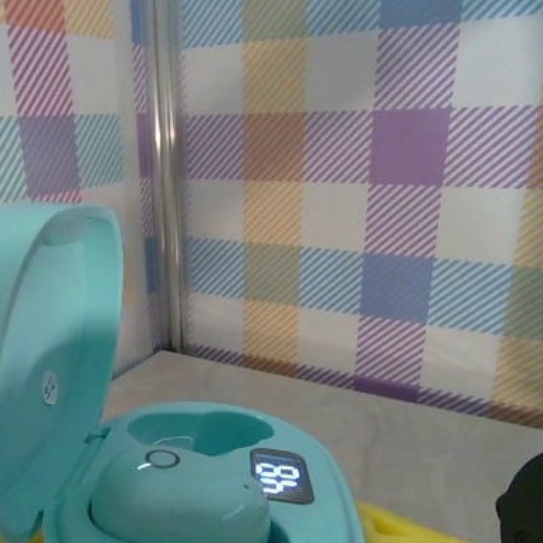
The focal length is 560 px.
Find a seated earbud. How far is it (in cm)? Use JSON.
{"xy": [182, 502], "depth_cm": 6.0}
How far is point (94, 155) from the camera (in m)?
0.712
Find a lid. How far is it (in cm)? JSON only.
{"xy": [36, 321], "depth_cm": 7.9}
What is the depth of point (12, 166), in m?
0.601
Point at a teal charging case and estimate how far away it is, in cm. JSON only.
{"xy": [12, 445], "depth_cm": 7.1}
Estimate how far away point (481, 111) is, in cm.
61.9
